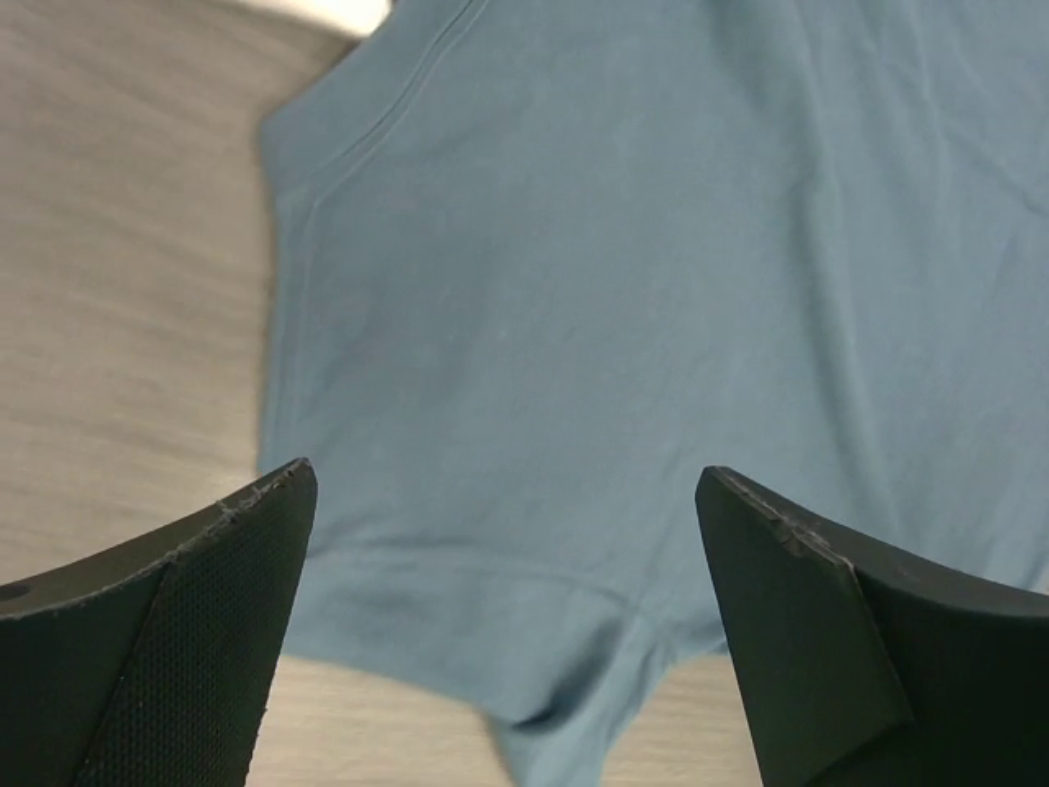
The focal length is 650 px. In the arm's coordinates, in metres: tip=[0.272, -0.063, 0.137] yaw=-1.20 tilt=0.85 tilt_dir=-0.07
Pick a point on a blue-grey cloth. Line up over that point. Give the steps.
Blue-grey cloth: at (610, 246)
Going straight down, the gripper lands at: (380, 406)
Offset right in the image ≈ 0.106 m
Offset up in the image ≈ 0.068 m
Image right, in the arm's axes = (cos(yaw), sin(yaw)) = (cos(-1.20), sin(-1.20)) = (0.362, -0.932)
Image up, in the arm's axes = (-sin(yaw), cos(yaw)) = (0.932, 0.362)
Move = offset right · image right + offset up · image up = 0.106 · (0.362, -0.932) + 0.068 · (0.932, 0.362) = (0.102, -0.074) m
New position = tip + move = (0.272, -0.063) + (0.102, -0.074) = (0.374, -0.137) m
Distance to move = √(0.102² + (-0.074)²) = 0.126 m
Lined up before the move (within 0.02 m)? 0.126 ≥ 0.02, so no
